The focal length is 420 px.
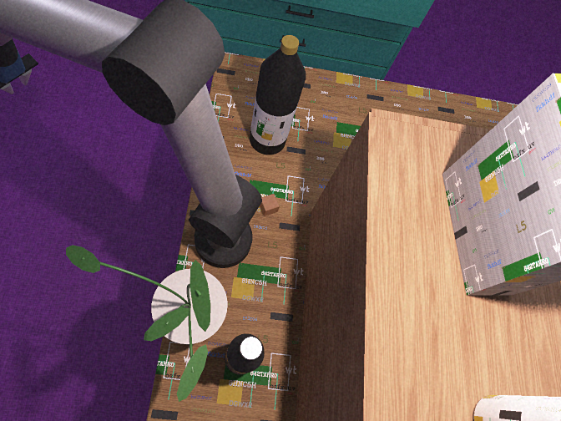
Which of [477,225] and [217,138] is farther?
[217,138]

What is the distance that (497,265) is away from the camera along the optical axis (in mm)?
465

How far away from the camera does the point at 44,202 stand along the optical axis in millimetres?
1559

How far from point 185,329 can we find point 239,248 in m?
0.21

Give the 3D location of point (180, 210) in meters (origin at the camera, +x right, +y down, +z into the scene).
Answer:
(-0.388, -0.002, 1.630)

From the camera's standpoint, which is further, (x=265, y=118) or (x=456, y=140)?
(x=265, y=118)

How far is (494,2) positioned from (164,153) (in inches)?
79.74

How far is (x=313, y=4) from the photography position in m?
1.51

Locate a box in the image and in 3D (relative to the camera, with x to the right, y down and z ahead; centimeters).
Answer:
(550, 190), at (25.1, -1.8, 39.5)

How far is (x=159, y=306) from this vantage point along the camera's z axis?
71.2 cm

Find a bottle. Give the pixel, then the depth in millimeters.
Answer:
[277,98], 796 millimeters

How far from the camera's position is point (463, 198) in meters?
0.53

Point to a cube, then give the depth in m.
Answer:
(269, 205), 0.906 m

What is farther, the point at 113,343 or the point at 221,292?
the point at 113,343

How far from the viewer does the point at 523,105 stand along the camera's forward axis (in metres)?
0.43

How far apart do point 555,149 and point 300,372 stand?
0.59 meters

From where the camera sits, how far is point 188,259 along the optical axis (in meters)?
0.87

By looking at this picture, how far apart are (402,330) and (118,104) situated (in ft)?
5.32

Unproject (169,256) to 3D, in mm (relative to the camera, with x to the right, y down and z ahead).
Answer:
(-413, 168, 1555)

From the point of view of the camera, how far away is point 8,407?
4.263ft
